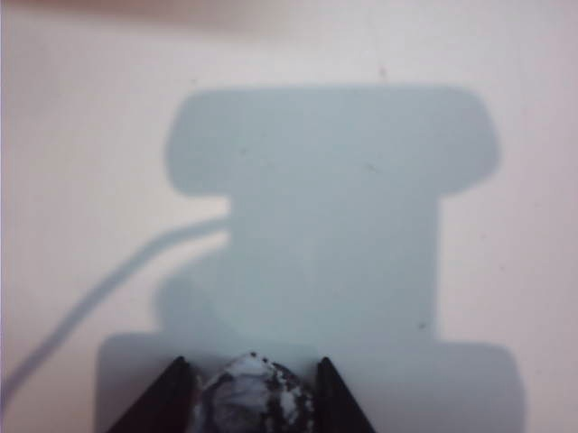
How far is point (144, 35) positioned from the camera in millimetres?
100

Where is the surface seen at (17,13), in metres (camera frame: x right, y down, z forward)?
(-0.069, -0.050, 0.101)

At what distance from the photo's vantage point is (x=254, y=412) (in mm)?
78

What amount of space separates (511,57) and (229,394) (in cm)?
9.7

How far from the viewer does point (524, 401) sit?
0.327 ft

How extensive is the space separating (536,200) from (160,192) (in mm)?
90

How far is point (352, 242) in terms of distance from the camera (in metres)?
0.100

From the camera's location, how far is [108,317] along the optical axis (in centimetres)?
10.4

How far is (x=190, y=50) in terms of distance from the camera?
9.9 centimetres

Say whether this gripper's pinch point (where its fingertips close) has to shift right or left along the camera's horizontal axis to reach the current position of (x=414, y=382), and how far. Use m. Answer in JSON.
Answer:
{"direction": "right", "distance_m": 0.038}

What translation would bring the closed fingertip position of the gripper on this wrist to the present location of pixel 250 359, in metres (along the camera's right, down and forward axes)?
(-0.001, -0.005, -0.003)

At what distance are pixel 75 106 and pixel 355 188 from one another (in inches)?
2.82

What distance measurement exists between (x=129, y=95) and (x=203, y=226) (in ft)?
0.121

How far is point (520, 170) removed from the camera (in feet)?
0.317

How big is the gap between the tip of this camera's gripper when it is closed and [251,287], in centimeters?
2.0

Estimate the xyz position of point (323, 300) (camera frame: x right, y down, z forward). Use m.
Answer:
(0.007, 0.021, 0.101)

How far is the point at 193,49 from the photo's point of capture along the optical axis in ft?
0.326

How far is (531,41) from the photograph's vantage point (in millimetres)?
95

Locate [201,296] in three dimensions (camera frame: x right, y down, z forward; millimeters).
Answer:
(-23, 20, 102)

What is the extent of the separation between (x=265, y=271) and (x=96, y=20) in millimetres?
74

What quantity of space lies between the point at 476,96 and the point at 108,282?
10.0 cm
